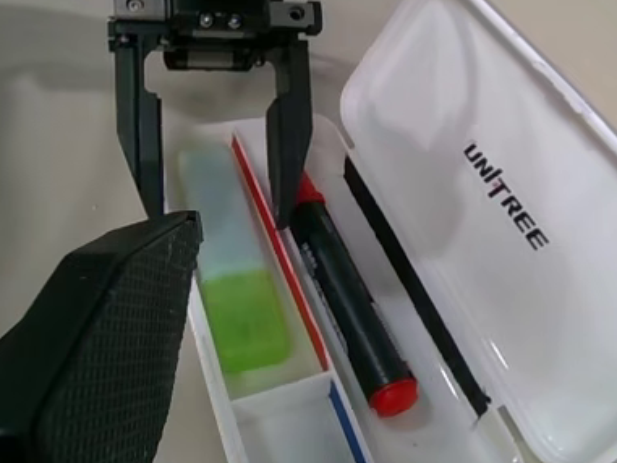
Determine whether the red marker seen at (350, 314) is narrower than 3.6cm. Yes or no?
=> Yes
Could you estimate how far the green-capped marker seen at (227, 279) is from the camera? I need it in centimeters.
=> 24.6cm
